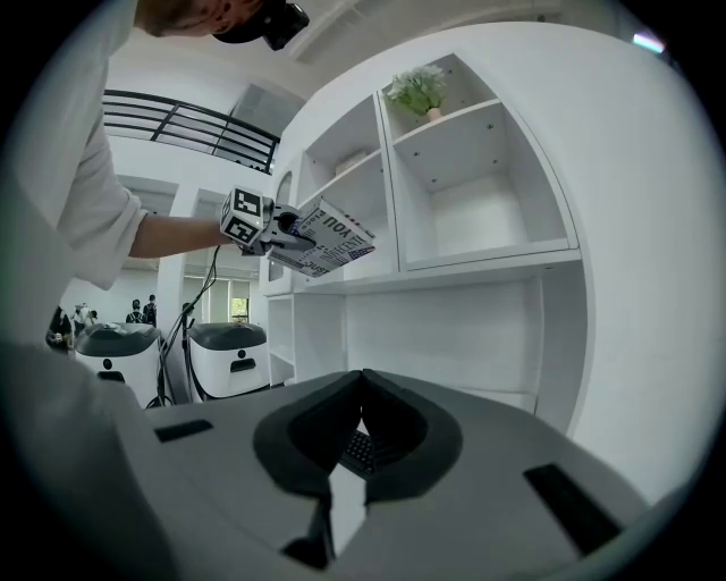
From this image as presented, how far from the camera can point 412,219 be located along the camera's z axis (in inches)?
13.61

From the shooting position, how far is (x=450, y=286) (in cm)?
46.5

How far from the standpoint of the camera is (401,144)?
32.0 cm

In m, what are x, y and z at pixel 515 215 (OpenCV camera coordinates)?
(0.403, -0.194, 0.343)

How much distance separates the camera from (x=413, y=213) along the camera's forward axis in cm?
35.8

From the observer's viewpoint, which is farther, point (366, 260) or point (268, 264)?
point (268, 264)

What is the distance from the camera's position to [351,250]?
1.307 ft

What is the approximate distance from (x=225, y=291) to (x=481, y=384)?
6.23 meters

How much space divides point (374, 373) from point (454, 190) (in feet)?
1.89

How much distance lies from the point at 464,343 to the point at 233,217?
1.974 feet

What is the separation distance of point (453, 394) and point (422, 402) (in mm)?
18

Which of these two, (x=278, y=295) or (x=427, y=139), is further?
(x=278, y=295)

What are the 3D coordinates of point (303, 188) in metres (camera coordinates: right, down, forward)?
(-0.241, -0.402, 0.614)

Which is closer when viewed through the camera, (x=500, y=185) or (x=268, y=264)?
(x=500, y=185)

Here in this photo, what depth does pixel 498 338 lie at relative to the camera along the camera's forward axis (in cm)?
37.1

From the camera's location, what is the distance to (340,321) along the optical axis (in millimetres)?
713

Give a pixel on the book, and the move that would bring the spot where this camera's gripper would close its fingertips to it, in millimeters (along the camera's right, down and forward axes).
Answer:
(330, 238), offset (-63, -160, 253)

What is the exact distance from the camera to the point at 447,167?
0.38 metres
